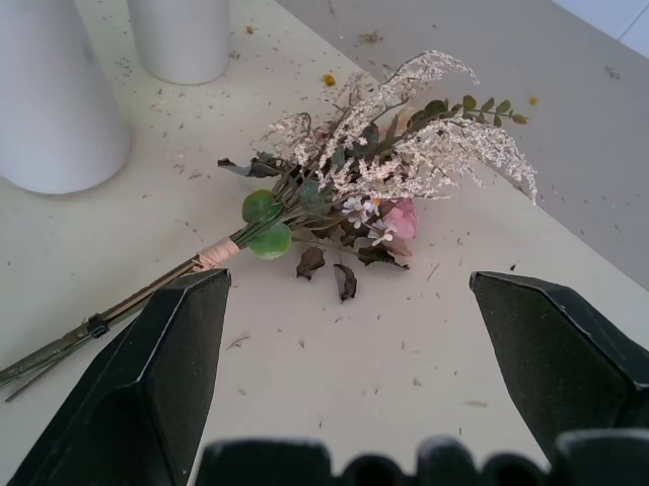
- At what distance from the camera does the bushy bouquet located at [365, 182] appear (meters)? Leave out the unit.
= 0.242
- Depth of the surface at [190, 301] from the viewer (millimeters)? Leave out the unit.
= 77
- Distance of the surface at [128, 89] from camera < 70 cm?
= Yes
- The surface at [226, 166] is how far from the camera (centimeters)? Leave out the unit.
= 27.6
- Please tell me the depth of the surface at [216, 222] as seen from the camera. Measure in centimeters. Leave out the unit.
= 28.0
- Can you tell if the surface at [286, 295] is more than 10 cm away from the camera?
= Yes
